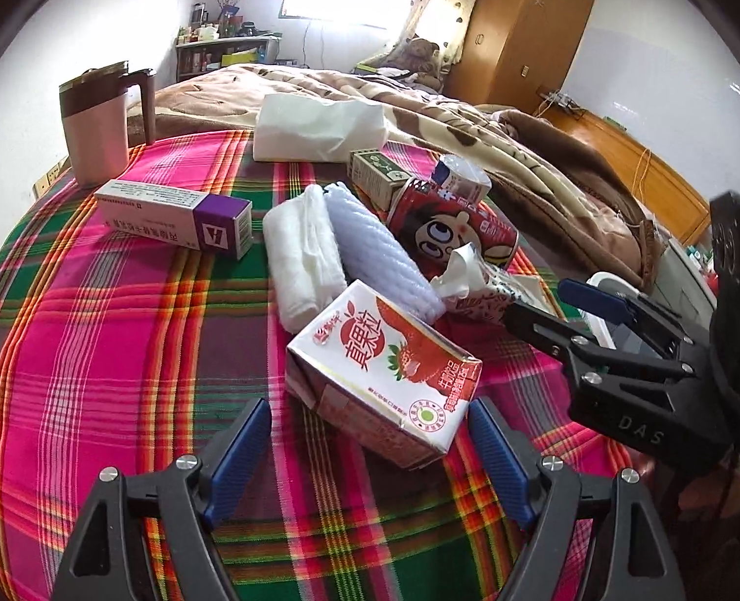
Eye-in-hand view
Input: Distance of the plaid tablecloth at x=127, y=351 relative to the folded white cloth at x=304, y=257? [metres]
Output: about 0.110m
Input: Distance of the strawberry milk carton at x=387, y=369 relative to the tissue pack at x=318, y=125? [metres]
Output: about 0.250m
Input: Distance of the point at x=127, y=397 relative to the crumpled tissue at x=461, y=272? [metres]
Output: about 0.179m
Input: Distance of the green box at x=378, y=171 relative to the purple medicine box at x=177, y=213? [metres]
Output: about 0.157m
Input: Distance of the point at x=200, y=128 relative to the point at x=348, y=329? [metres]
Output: about 0.507m
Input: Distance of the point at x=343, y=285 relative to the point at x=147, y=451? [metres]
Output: about 0.122m
